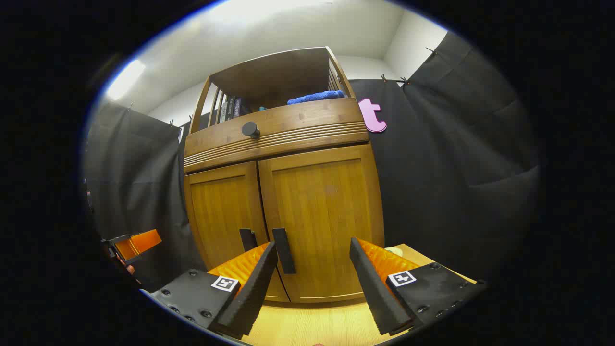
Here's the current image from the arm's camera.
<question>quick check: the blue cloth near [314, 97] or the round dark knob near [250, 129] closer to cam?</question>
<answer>The round dark knob</answer>
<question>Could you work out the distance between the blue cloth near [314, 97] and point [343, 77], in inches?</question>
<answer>5.8 inches</answer>
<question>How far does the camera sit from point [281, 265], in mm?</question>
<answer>311 millimetres</answer>
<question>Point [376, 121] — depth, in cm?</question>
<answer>85.3 centimetres</answer>
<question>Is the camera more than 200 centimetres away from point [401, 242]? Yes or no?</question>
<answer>No</answer>
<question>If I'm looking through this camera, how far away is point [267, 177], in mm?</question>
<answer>351 millimetres</answer>
